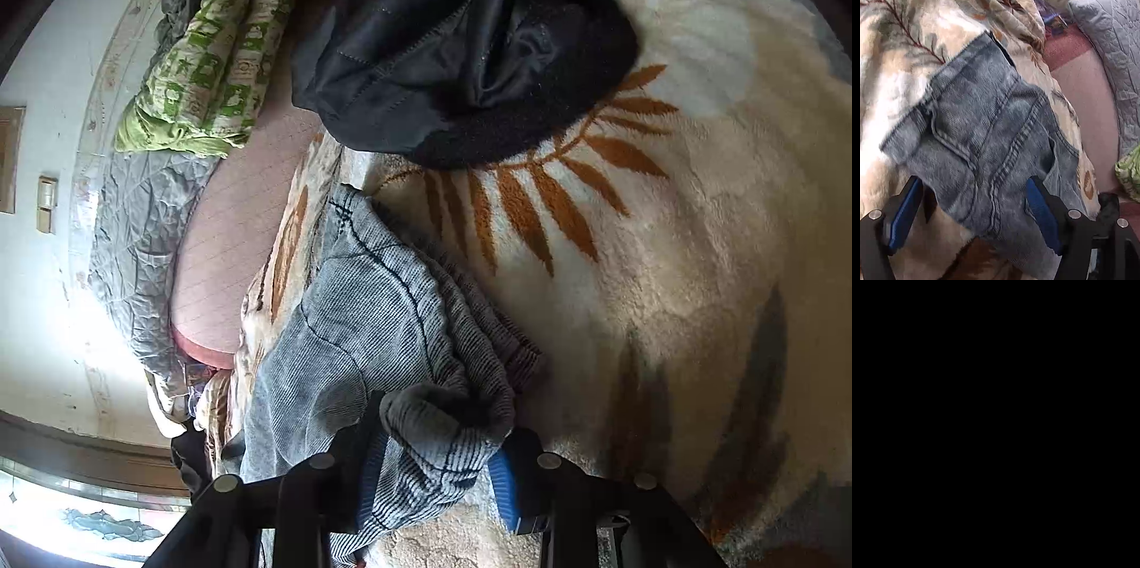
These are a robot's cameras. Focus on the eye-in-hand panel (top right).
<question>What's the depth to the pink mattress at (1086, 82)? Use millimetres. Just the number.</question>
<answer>531</answer>
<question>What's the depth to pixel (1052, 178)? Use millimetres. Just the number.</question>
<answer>204</answer>
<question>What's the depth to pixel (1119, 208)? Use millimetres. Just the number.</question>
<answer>619</answer>
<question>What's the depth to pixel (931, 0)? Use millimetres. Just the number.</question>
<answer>162</answer>
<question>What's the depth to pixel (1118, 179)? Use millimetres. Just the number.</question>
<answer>687</answer>
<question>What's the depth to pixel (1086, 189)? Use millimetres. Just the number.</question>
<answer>514</answer>
